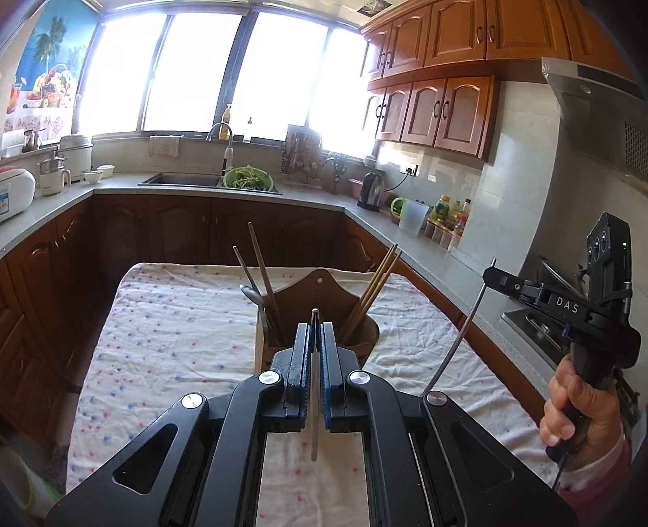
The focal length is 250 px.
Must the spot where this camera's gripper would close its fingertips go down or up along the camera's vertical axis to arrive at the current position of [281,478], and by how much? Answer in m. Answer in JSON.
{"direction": "down", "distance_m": 0.213}

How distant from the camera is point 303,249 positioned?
4.668 ft

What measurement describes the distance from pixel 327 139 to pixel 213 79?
1043mm

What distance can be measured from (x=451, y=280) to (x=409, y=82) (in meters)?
1.235

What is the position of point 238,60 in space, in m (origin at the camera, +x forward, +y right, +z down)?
(1.341, -0.550, -1.542)

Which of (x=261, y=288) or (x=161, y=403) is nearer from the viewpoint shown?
(x=161, y=403)

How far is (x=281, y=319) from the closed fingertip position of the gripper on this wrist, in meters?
0.187

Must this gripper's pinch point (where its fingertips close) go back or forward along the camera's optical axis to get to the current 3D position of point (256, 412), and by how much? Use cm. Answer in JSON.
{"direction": "back", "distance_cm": 7.1}

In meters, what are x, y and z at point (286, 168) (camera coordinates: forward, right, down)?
(1.530, -0.166, -0.631)

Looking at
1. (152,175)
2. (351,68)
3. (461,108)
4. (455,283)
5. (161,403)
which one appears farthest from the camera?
(351,68)

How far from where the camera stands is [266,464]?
22.6 cm

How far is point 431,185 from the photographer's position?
1.409 meters

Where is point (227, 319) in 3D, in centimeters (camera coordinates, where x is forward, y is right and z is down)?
(44.8, -16.0, 10.1)

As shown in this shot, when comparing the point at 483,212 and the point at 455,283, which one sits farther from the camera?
the point at 483,212

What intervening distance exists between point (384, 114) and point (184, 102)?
146.0cm

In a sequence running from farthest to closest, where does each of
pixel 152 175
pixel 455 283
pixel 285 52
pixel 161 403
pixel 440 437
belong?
pixel 285 52
pixel 152 175
pixel 455 283
pixel 161 403
pixel 440 437

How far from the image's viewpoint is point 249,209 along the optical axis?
123.2 cm

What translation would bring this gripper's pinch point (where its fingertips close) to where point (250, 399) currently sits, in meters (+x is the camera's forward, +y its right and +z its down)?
(-0.065, -0.018, 0.005)

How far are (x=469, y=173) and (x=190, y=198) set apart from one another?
1490mm

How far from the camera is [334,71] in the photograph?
5.180ft

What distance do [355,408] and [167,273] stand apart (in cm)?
56.3

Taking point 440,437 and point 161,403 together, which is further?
point 161,403

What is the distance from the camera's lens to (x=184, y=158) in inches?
56.21

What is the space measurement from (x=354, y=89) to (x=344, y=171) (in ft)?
2.648

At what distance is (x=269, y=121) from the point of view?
1643 millimetres

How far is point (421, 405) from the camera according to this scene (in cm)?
6.3

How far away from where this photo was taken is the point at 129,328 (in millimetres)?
350
